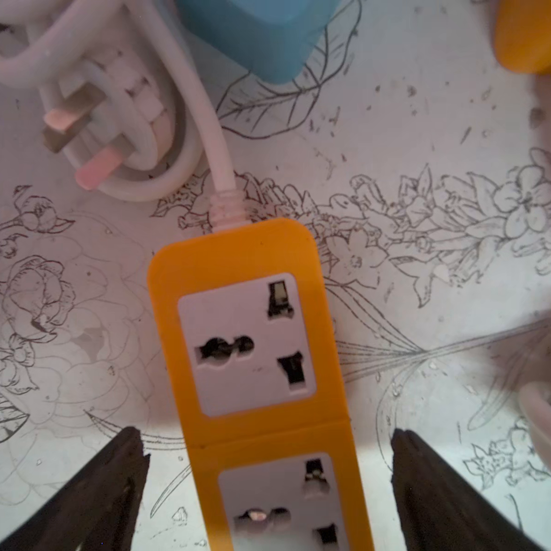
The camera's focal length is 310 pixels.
> Sideways distance, fingertips to the short orange socket strip at [253, 344] (meters)?
0.005 meters left
> How far do you have to raise or lower the gripper, in its own frame, to point straight at the short orange socket strip at [253, 344]?
[A] 0.035 meters up [B] 0.035 meters down
[A] 0.035 meters up
